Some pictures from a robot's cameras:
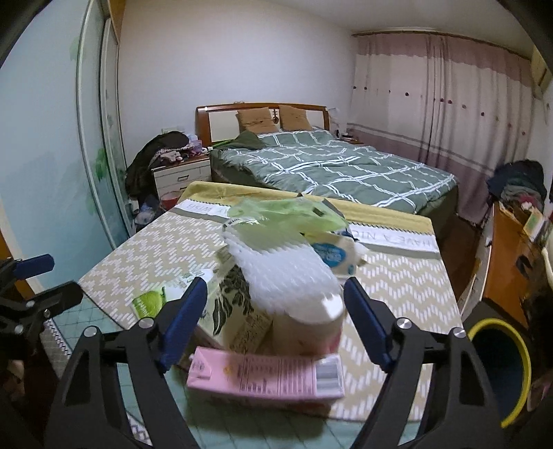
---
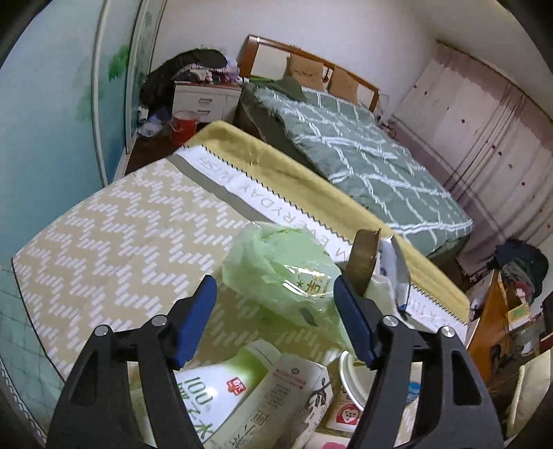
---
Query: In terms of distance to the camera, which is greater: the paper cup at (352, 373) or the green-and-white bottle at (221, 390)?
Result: the paper cup
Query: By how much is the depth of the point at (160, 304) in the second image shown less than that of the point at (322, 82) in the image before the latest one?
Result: 2.470 metres
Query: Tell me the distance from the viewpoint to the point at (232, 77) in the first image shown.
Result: approx. 2.036 metres
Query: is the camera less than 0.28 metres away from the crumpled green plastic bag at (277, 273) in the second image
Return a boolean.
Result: true
